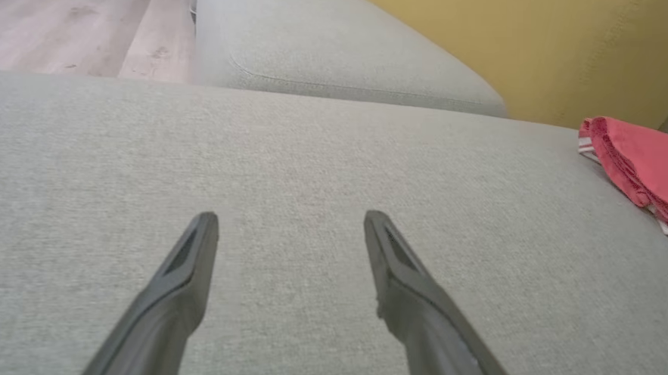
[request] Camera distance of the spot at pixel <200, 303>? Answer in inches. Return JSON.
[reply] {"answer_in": 3.2}
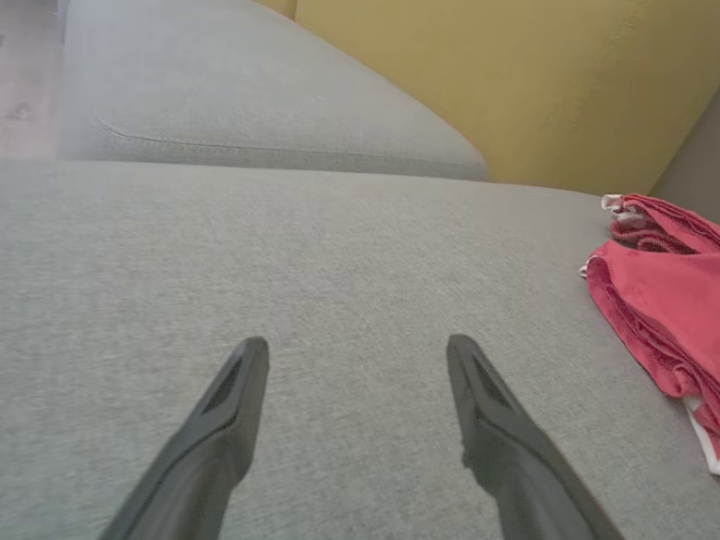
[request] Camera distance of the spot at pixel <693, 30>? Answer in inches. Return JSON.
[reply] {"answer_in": 24.7}
